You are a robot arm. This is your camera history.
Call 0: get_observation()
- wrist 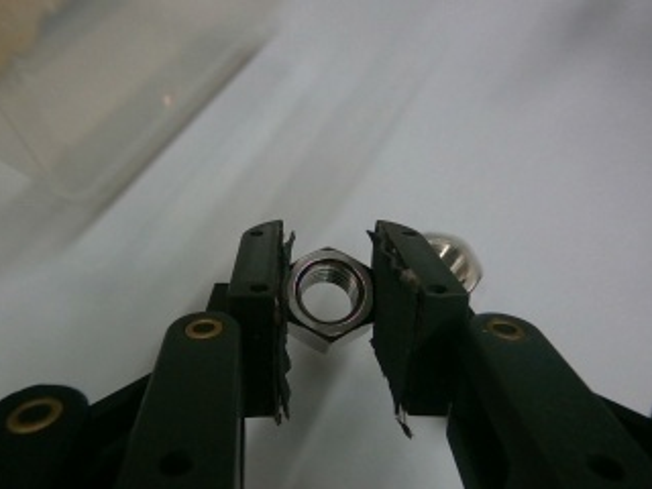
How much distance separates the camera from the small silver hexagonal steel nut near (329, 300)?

12.4cm.

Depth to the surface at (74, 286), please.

12.7cm.

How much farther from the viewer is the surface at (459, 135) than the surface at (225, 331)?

10.4cm.

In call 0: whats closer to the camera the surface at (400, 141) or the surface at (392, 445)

The surface at (392, 445).

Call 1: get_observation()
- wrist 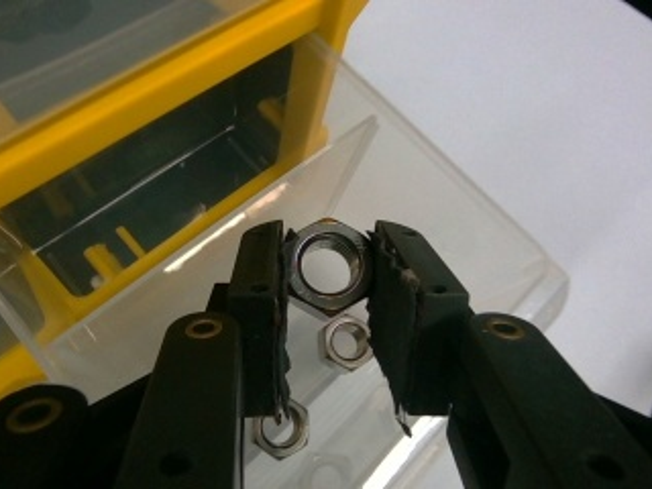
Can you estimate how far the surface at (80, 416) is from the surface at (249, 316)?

3.1cm.

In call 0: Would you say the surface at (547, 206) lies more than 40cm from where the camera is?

No.

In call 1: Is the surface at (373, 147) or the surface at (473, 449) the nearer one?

The surface at (473, 449).

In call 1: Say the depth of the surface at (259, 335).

7.8cm.

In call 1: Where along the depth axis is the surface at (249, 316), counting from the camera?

7.7cm.

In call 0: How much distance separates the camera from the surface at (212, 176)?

15.2cm.

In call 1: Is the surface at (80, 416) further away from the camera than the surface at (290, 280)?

No.

